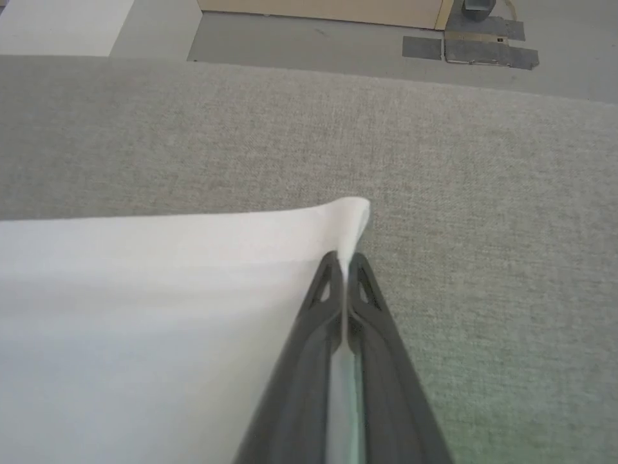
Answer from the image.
farther item, the spot at pixel (485,27) vs the spot at pixel (595,154): spot at pixel (485,27)
the spot at pixel (447,143) depth (millimeters): 125
viewer distance to the spot at pixel (491,41) (millimeters): 577
the spot at pixel (470,17) distance to camera (millimeters): 589
estimated depth of the spot at pixel (419,55) (millimeters): 580
